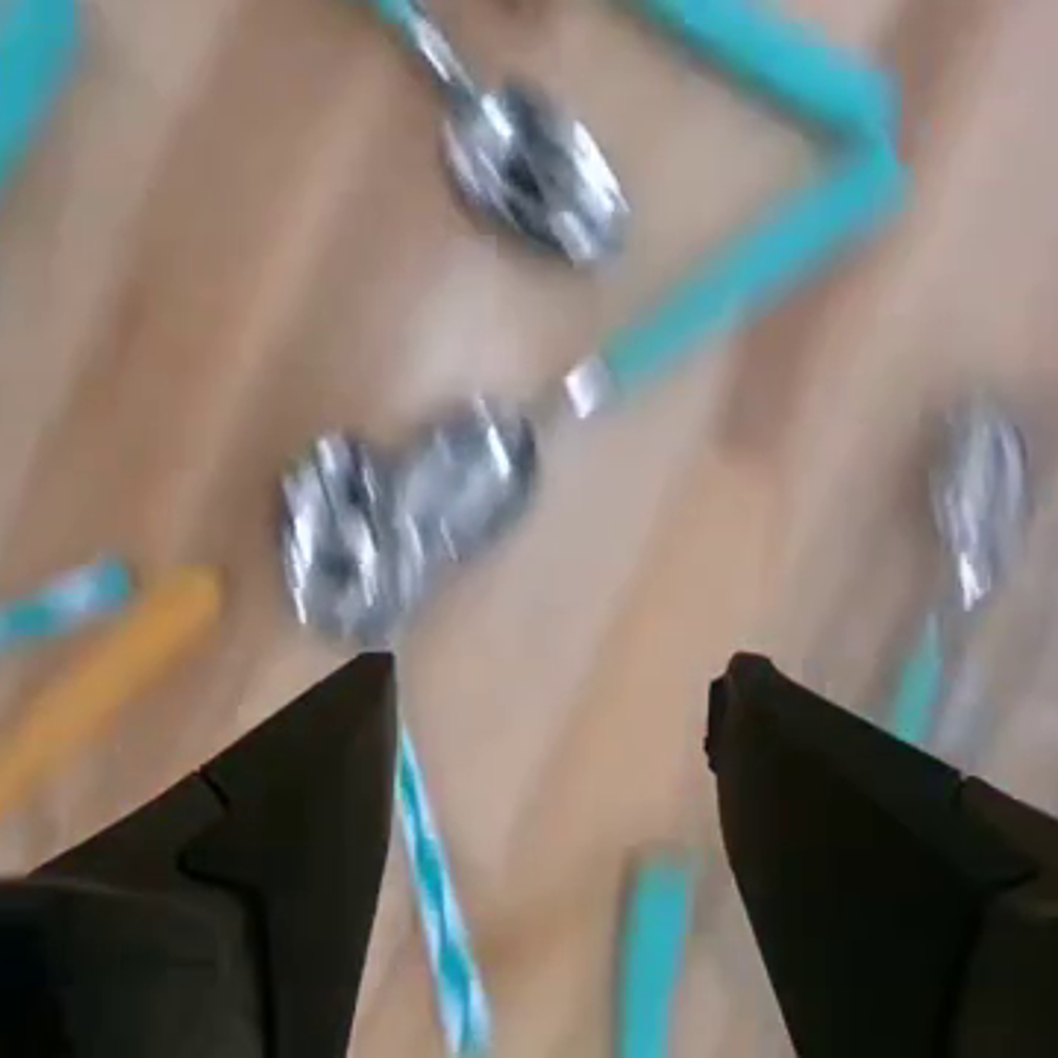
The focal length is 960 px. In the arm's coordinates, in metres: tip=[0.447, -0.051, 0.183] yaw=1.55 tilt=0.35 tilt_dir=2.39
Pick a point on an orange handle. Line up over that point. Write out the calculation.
Orange handle: at (74, 706)
Where the gripper would land: (358, 542)
Error right in the picture: about -0.078 m
Error up in the picture: about -0.046 m
Picture right, in the arm's axes = (cos(yaw), sin(yaw)) = (cos(1.55), sin(1.55)) = (0.021, 1.000)
Picture up, in the arm's axes = (-sin(yaw), cos(yaw)) = (-1.000, 0.021)
Move = error right * picture right + error up * picture up = -0.078 * (0.021, 1.000) + (-0.046) * (-1.000, 0.021) = (0.044, -0.079) m
New position = tip + move = (0.447, -0.051) + (0.044, -0.079) = (0.491, -0.130) m
Distance to move = sqrt(0.044^2 + (-0.079)^2) = 0.090 m
Lined up before the move (within 0.02 m)? 0.090 >= 0.02, so no
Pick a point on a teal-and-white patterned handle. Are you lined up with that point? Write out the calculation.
Teal-and-white patterned handle: at (92, 589)
Where the gripper would land: (358, 542)
Error right in the picture: about -0.073 m
Error up in the picture: about -0.013 m
Picture right, in the arm's axes = (cos(yaw), sin(yaw)) = (cos(1.55), sin(1.55)) = (0.021, 1.000)
Picture up, in the arm's axes = (-sin(yaw), cos(yaw)) = (-1.000, 0.021)
Move = error right * picture right + error up * picture up = -0.073 * (0.021, 1.000) + (-0.013) * (-1.000, 0.021) = (0.011, -0.073) m
New position = tip + move = (0.447, -0.051) + (0.011, -0.073) = (0.458, -0.124) m
Distance to move = sqrt(0.011^2 + (-0.073)^2) = 0.074 m
Lined up (within 0.02 m)? 0.074 >= 0.02, so no
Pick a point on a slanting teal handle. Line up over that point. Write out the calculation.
Slanting teal handle: at (839, 210)
Where the gripper would land: (358, 542)
Error right in the picture: about 0.152 m
Error up in the picture: about 0.102 m
Picture right, in the arm's axes = (cos(yaw), sin(yaw)) = (cos(1.55), sin(1.55)) = (0.021, 1.000)
Picture up, in the arm's axes = (-sin(yaw), cos(yaw)) = (-1.000, 0.021)
Move = error right * picture right + error up * picture up = 0.152 * (0.021, 1.000) + 0.102 * (-1.000, 0.021) = (-0.099, 0.154) m
New position = tip + move = (0.447, -0.051) + (-0.099, 0.154) = (0.348, 0.103) m
Distance to move = sqrt((-0.099)^2 + 0.154^2) = 0.183 m
Lined up before the move (within 0.02 m)? 0.183 >= 0.02, so no
